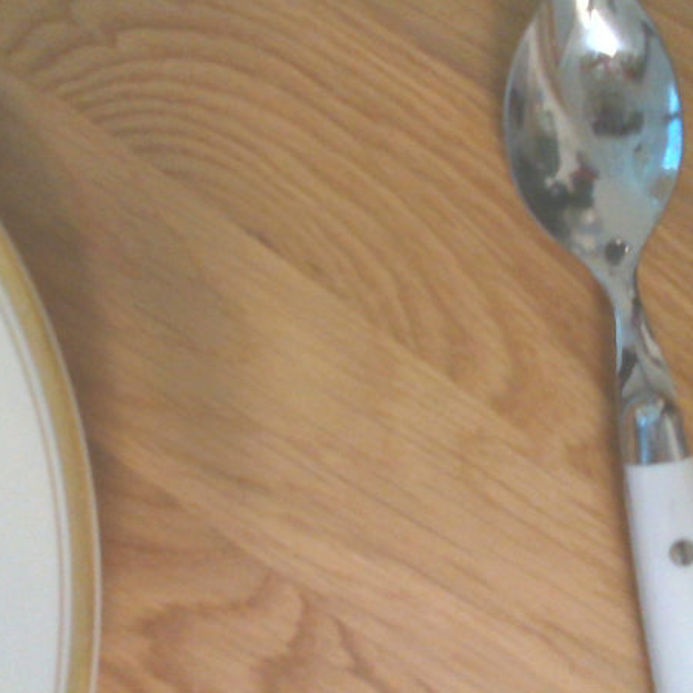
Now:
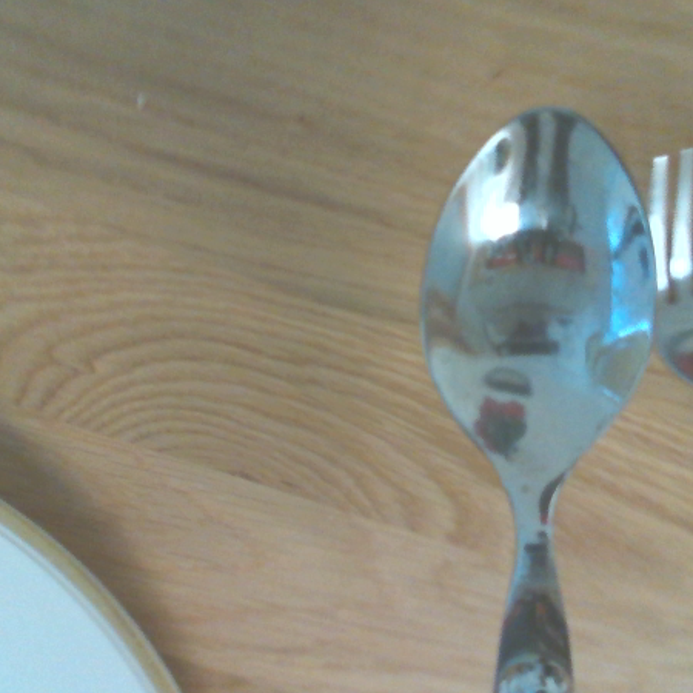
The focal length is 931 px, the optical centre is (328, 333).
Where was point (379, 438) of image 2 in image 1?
[447, 247]
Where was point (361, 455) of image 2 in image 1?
[416, 261]
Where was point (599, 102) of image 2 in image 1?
out of view
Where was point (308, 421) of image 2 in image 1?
[364, 197]
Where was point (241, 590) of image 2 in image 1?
[212, 381]
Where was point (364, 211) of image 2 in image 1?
out of view
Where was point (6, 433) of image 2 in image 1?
out of view
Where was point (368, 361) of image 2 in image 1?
[465, 145]
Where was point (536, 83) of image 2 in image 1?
out of view
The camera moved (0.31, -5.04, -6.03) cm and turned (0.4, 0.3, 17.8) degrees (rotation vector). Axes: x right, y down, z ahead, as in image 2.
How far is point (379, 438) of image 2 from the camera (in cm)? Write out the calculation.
Match in image 1: (447, 247)
Lens distortion: small
With the camera's turn undone = (447, 247) rotated by (-0.4, -0.3, -17.8) degrees = (411, 222)
Disparity in y = 222 - 438 = -216 px
Pixels from centre = 222 - 333 = -111 px
Depth = (focal length * move down - pixels from centre * move ahead) / disparity = (931 * (-5.04) - (-111) * (-6.03)) / (-216) = (-4692.24 - 669.33) / (-216) = -5361.57 / (-216) = 24.8 cm
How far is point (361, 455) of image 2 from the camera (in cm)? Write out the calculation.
Match in image 1: (416, 261)
Lens distortion: small
With the camera's turn undone = (416, 261) rotated by (-0.4, -0.3, -17.8) degrees = (386, 245)
Disparity in y = 245 - 455 = -210 px
Pixels from centre = 245 - 333 = -88 px
Depth = (focal length * move down - pixels from centre * move ahead) / disparity = (931 * (-5.04) - (-88) * (-6.03)) / (-210) = (-4692.24 - 530.64) / (-210) = -5222.88 / (-210) = 24.9 cm
